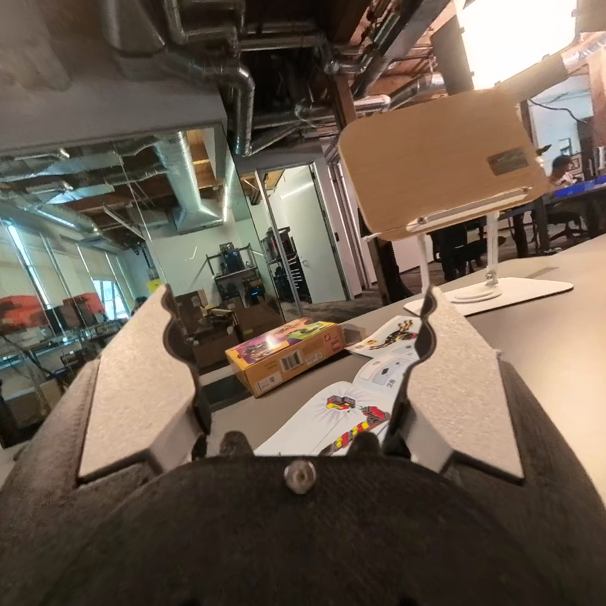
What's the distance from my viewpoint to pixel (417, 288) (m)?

Around 3.855 m.

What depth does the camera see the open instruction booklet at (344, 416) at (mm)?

Around 222 mm.

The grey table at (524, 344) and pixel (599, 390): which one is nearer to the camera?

Pixel (599, 390).

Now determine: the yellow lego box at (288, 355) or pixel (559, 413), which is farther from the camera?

The yellow lego box at (288, 355).

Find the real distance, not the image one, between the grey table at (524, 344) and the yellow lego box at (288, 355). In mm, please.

Around 281 mm.

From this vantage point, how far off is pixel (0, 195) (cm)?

Around 300.9 cm.

